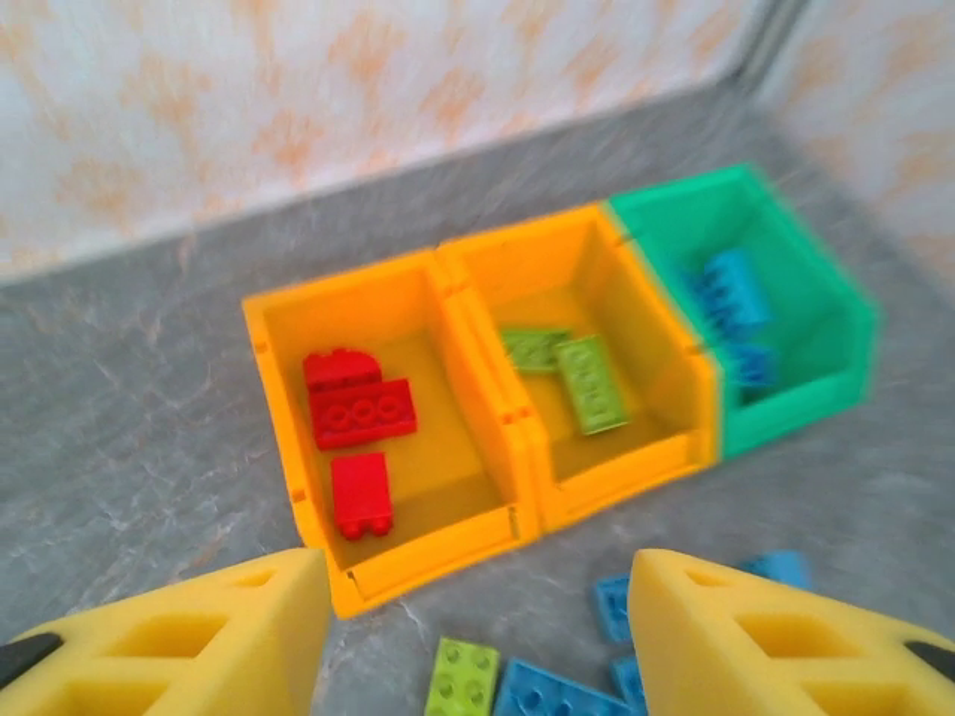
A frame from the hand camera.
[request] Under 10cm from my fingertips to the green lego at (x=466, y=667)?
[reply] No
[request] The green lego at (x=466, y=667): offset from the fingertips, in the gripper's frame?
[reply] 0.5cm left, 20.8cm down, 13.7cm forward
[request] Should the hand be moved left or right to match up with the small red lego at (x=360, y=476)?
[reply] Left
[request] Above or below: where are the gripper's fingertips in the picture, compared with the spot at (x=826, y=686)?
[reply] Above
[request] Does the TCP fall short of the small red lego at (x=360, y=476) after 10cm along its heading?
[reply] Yes
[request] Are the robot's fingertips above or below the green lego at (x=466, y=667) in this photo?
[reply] Above
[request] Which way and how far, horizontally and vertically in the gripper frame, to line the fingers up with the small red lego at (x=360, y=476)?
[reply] 6.7cm left, 13.5cm down
